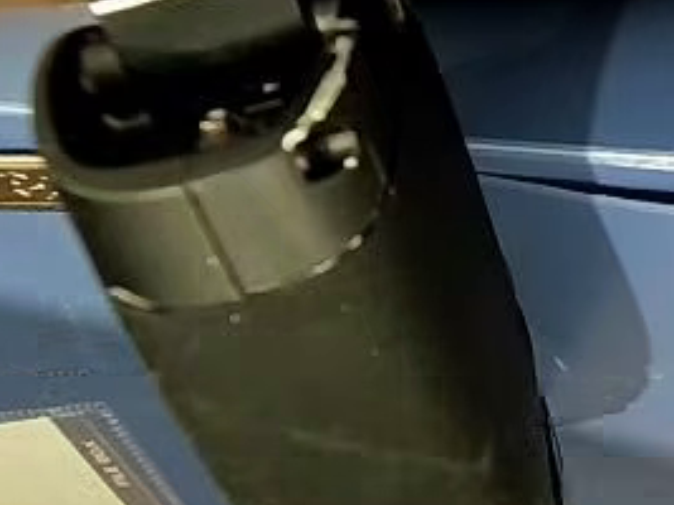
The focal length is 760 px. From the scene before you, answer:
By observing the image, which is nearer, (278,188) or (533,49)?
(278,188)

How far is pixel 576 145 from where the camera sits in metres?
0.082

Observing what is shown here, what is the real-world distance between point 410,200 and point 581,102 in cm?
3.4

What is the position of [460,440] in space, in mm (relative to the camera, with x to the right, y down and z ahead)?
(12, 18, 75)

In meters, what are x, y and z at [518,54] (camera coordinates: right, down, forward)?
(0.022, -0.025, 0.090)

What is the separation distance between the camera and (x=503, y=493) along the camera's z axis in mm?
80

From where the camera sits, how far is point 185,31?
2.52 inches

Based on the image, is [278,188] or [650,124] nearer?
[278,188]

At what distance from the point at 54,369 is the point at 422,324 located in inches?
3.30

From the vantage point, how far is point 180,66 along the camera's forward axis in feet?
0.215

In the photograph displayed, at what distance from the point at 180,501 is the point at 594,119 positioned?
10.7 centimetres

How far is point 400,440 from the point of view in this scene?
7.5cm

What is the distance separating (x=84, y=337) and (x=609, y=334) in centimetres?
7.7

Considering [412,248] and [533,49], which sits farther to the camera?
[533,49]

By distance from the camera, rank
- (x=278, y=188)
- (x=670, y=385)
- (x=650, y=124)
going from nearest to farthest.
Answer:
(x=278, y=188), (x=650, y=124), (x=670, y=385)

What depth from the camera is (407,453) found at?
0.076 meters

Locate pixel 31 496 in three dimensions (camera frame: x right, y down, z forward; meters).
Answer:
(-0.054, 0.045, 0.163)

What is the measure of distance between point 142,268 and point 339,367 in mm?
18

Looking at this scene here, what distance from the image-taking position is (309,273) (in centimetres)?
6.3

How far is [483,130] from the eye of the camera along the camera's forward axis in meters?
0.085

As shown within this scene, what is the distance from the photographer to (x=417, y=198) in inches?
2.56

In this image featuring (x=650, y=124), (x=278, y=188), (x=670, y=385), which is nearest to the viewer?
(x=278, y=188)
